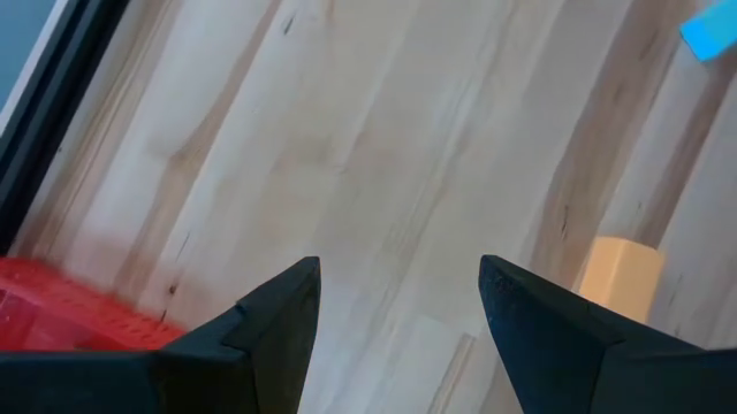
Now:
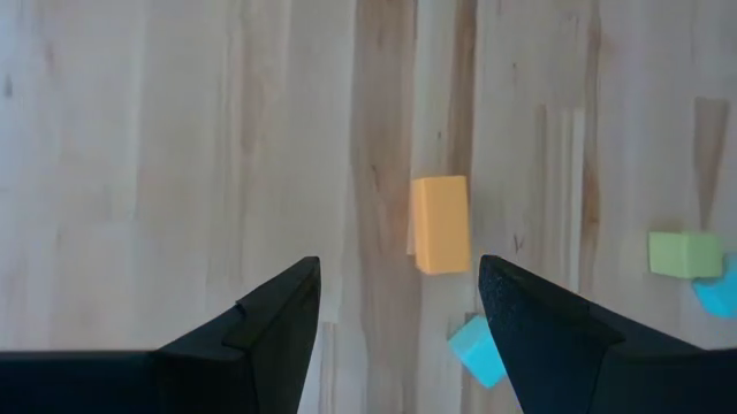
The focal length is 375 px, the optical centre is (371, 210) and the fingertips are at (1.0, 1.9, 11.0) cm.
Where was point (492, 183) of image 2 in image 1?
[675, 270]
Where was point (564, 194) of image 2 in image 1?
out of view
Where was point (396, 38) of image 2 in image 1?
[633, 99]
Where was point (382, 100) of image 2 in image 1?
[598, 151]
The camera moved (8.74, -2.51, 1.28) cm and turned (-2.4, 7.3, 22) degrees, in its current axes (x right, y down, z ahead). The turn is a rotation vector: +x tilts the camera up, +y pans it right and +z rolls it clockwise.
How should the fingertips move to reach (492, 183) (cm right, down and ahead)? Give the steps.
Same point in image 1: (675, 270)
Lens distortion: small
Without the rotation = (675, 270) rotated by (2.4, -7.3, -22) degrees = (601, 151)
Shift in x = 601 - 492 = 109 px
Pixels from centre = 601 - 371 = 230 px
Depth = (focal length * move right - pixels from centre * move ahead) / shift = (375 * 8.74 - 230 * 1.28) / 109 = (3277.5 - 294.4) / 109 = 2983.1 / 109 = 27.4 cm
Right of the camera = (x - centre x) * depth / focal length = (492 - 371) * 27.4 / 375 = 8.8 cm
Down from the camera = (y - centre y) * depth / focal length = (183 - 210) * 27.4 / 375 = -2.0 cm
Offset = (right, down, depth) - fingertips = (8.8, -2.0, 27.4) - (1.0, 1.9, 11.0) = (7.8, -3.9, 16.4) cm
Between the fingers? no
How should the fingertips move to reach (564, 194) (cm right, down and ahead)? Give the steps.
Same point in image 1: out of view, so can't triangulate
Depth by eye: about 27.4 cm
Right of the camera: about 14.3 cm
Down from the camera: about -1.2 cm
Offset = (right, down, depth) - fingertips = (14.3, -1.2, 27.4) - (1.0, 1.9, 11.0) = (13.3, -3.1, 16.4) cm
Between the fingers? no
